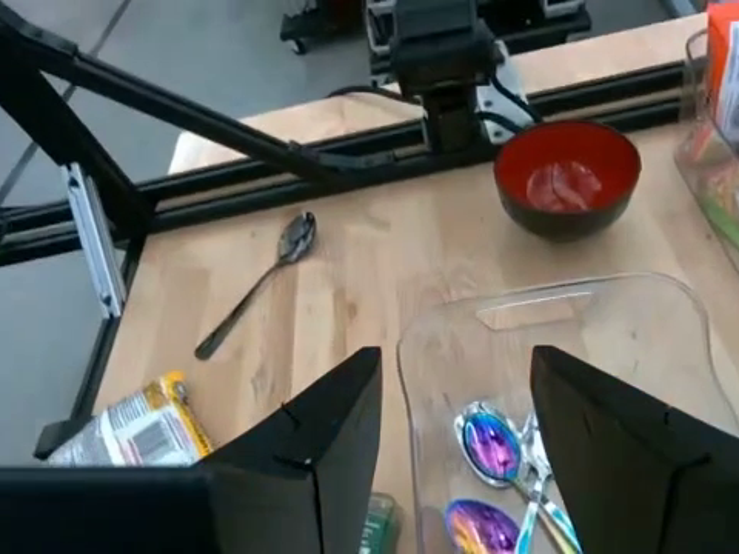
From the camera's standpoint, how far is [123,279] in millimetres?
538

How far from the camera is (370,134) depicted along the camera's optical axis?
0.55 meters

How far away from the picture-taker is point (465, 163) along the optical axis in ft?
1.68

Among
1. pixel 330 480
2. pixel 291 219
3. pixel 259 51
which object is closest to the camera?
pixel 330 480

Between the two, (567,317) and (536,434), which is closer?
(536,434)

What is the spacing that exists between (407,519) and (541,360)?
0.884ft

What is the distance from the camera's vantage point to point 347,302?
0.45 m

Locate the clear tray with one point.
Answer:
(588,333)

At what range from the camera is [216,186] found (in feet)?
1.90

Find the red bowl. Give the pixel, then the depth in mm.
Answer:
(567, 176), 419 mm

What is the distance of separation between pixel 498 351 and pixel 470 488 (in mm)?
105

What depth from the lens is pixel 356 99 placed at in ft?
2.08

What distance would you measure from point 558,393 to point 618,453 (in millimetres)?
21

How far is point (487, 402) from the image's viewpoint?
35.9cm

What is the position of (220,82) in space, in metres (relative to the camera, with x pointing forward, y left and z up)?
(2.418, 0.699, 0.923)

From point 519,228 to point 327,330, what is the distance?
0.20 meters

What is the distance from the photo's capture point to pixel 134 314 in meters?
0.51

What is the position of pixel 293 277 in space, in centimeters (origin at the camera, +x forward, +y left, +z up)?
(48.3, 7.2, -0.1)

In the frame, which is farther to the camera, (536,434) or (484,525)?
(536,434)
